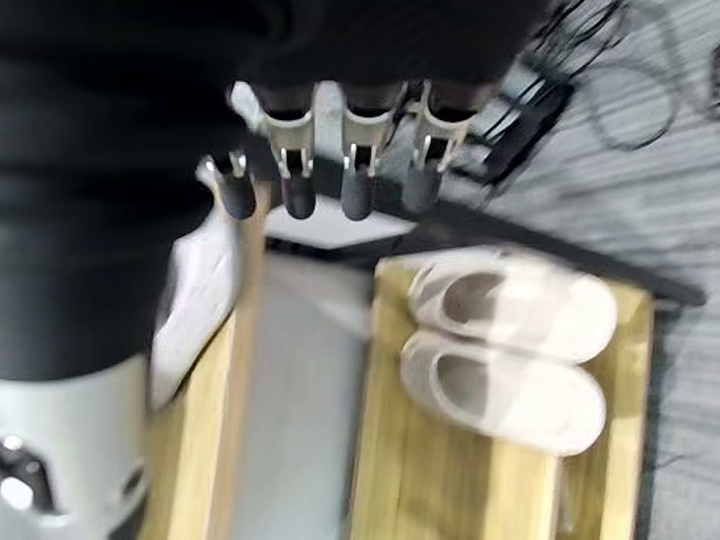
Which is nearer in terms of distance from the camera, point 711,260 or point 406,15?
point 406,15

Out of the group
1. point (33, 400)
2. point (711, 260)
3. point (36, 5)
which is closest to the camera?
point (36, 5)

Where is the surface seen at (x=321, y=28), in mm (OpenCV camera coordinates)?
(-6, -36, 63)

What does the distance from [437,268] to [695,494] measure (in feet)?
1.527

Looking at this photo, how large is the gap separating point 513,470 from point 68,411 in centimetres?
52.2

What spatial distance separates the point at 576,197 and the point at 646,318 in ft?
0.917

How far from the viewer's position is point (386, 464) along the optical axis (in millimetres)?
598

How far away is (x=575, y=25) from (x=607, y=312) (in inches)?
27.34

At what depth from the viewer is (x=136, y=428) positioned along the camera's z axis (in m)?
0.072

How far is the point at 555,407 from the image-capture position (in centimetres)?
44.3

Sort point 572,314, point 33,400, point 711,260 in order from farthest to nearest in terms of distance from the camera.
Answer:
point 711,260, point 572,314, point 33,400

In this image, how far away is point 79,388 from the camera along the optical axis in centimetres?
6.2

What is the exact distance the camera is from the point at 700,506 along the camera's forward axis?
571 millimetres

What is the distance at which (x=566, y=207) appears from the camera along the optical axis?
31.72 inches

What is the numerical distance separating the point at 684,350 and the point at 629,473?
19.3cm

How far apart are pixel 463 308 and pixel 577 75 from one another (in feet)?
1.934

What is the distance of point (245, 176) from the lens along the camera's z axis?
15.4 centimetres

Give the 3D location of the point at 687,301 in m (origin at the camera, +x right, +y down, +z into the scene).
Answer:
(0.456, 0.045, 0.611)

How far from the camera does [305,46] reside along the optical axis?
0.217ft

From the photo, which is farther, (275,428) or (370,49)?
(275,428)

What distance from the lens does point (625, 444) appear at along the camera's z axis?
58.4 centimetres

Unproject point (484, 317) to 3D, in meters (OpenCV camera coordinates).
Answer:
(0.153, 0.059, 0.524)

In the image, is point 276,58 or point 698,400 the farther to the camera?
point 698,400
